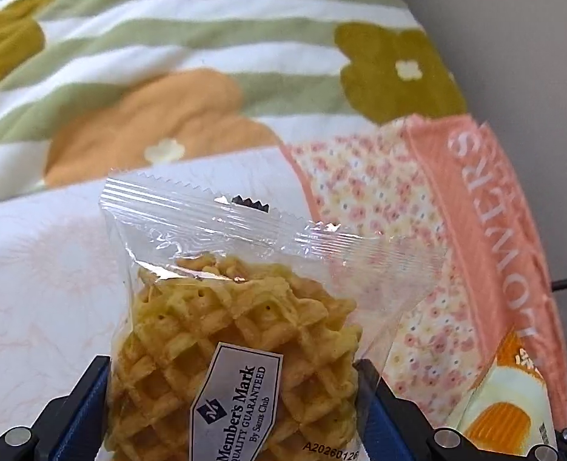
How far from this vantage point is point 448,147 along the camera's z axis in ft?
0.823

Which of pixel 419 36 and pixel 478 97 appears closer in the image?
pixel 419 36

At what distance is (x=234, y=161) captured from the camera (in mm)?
212

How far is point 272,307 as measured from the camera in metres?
0.094

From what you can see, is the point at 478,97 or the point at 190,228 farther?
the point at 478,97

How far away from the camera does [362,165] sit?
0.231 meters

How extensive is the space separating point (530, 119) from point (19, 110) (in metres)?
0.762

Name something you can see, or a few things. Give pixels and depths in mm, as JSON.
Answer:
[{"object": "white floral cloth", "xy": [4, 309], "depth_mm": 139}]

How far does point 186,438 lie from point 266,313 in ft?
0.135

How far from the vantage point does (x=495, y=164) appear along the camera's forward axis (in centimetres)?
23.8

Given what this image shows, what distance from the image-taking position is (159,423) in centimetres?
8.6

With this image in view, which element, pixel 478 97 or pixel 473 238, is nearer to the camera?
pixel 473 238

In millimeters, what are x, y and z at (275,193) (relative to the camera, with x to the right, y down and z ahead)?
(-4, -20, 202)

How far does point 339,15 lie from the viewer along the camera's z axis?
0.518 metres

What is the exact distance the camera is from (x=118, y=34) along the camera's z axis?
1.319 feet

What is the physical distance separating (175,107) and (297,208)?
0.255m

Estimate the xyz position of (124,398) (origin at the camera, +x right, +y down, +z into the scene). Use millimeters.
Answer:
(-43, 46, 89)

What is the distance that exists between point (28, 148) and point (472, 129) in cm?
40.1
